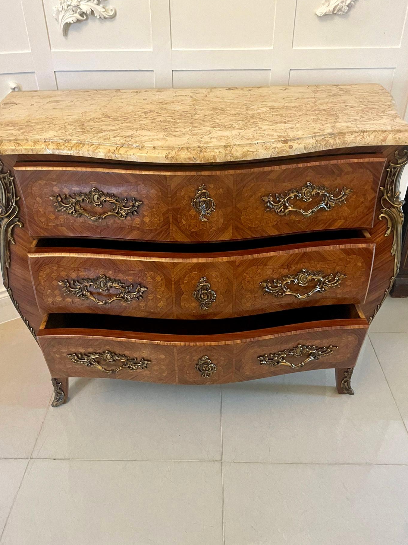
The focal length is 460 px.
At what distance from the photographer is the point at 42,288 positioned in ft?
4.44

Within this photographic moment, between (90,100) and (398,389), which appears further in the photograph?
(398,389)

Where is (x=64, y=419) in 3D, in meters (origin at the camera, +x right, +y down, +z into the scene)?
(-0.50, 0.52, 1.61)

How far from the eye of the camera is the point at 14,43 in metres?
1.53

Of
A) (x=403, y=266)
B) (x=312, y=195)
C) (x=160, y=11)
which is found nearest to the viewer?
(x=312, y=195)

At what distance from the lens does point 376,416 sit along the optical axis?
1.61 m

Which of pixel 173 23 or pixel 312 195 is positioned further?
pixel 173 23

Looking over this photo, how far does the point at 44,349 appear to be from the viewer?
1.45m

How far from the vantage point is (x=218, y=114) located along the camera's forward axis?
129 centimetres

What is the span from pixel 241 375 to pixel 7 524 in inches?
32.2

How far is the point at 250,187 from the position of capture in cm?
119

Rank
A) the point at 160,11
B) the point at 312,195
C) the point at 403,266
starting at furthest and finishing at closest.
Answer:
the point at 403,266 → the point at 160,11 → the point at 312,195

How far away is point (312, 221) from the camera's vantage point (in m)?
1.29

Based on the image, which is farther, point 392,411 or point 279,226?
point 392,411

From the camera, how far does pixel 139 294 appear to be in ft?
4.42

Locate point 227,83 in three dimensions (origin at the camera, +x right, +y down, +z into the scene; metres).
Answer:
(0.08, -0.67, 1.63)

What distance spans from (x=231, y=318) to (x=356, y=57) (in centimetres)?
99

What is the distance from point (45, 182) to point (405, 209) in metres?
1.41

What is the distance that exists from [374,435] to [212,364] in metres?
0.61

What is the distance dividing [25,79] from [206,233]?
0.91 m

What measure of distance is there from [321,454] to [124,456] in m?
0.64

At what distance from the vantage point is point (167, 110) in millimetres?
1330

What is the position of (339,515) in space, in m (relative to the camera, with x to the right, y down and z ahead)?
(0.39, 0.70, 1.33)
